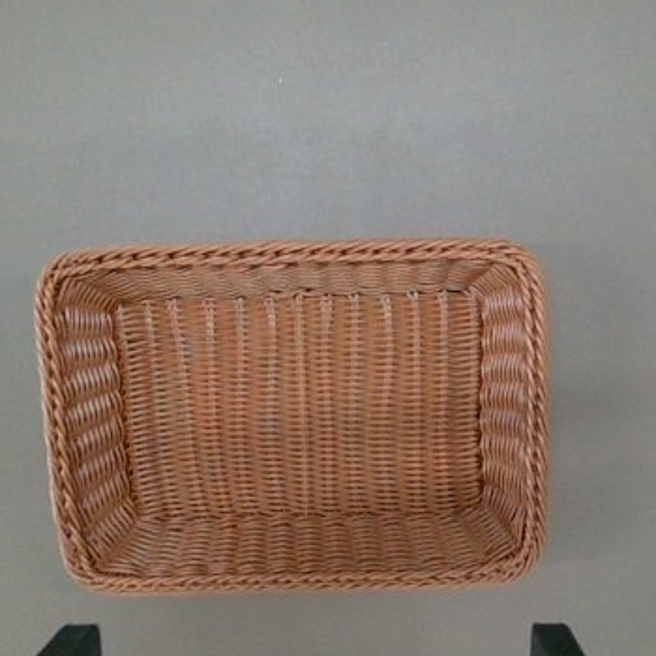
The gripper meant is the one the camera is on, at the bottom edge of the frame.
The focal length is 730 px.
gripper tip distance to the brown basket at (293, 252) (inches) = 14
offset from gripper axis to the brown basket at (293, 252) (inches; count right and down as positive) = (-1, -4)
